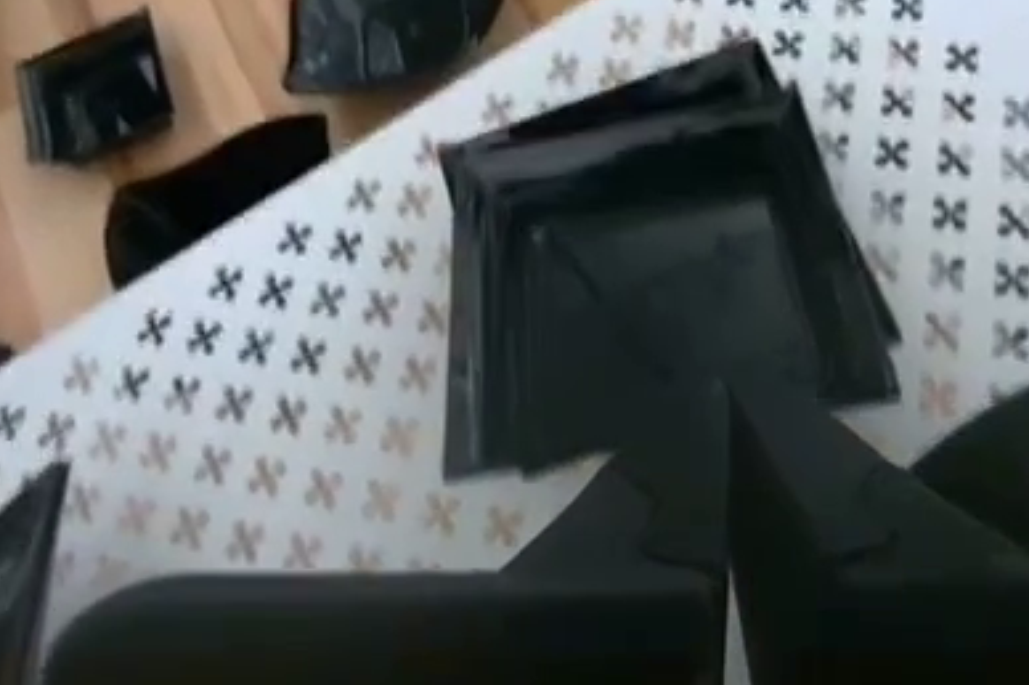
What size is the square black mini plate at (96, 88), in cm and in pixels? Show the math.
Actual size ~ 6.2 cm
Edges: (23, 123), (161, 67)
Size in pixels = sqrt((161 - 23)**2 + (123 - 67)**2) = 149 px
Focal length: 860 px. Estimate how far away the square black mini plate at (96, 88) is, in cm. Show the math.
Depth = focal length * actual size / size in pixels = 860 * 6.2 / 149 = 35.8 cm
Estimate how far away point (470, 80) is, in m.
0.183
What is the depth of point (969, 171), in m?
0.158
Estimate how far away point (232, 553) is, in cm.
15.0
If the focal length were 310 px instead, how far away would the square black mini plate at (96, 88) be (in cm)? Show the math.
Depth = focal length * actual size / size in pixels = 310 * 6.2 / 149 = 12.9 cm
